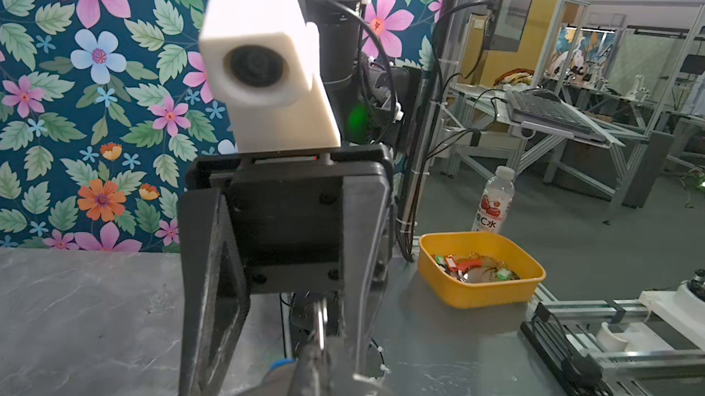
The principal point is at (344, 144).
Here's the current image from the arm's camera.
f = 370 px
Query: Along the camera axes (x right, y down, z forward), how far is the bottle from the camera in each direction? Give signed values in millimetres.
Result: (416, 101, 885)
